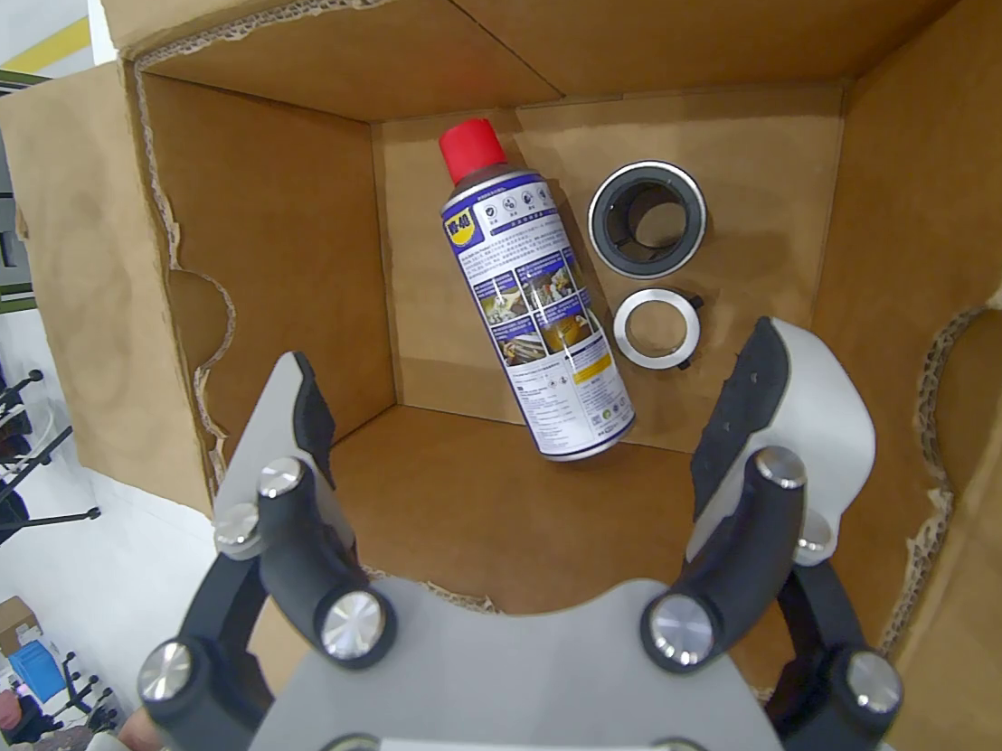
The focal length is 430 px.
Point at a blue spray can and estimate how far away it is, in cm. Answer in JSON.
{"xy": [534, 295], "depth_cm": 22.8}
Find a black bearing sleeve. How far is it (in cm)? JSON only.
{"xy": [644, 220], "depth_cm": 25.5}
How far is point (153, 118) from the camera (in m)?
0.18
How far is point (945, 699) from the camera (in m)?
0.11
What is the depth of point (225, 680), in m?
0.06
